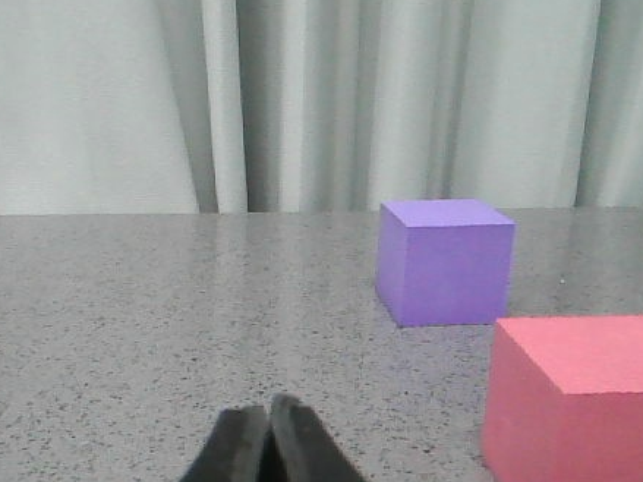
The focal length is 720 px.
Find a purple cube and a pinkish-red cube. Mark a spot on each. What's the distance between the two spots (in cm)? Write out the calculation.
Purple cube: at (444, 251), depth ≈ 39.6 cm
Pinkish-red cube: at (607, 434), depth ≈ 22.4 cm
Offset in the image plane ≈ 6.6 cm
Depth offset = 39.6 - 22.4 = 17.2 cm
Straight-line distance = √(offset in the image plane² + depth offset²) = √(6.6² + 17.2²) = 18.4 cm
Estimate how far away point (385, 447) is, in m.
0.295
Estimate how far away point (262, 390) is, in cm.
34.1
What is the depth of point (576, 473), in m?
0.229
